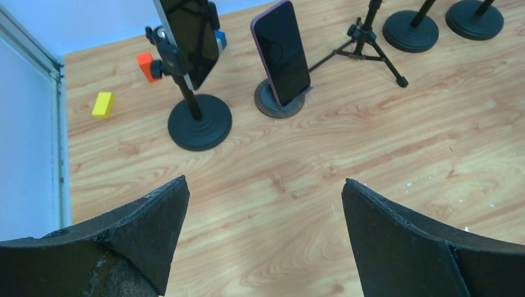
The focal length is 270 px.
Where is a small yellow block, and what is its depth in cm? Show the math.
Position in the image: (103, 104)
Edge pixels: (99, 118), (108, 91)
Span in pixels = sqrt((108 - 99)**2 + (118 - 91)**2) = 28 px
Actual span ~ 5.4 cm
Distance from the camera = focal length * actual span / span in pixels = 270 * 5.4 / 28 = 52.1 cm
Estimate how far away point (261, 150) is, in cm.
45.7
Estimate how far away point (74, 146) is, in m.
0.47
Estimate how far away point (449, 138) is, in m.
0.46
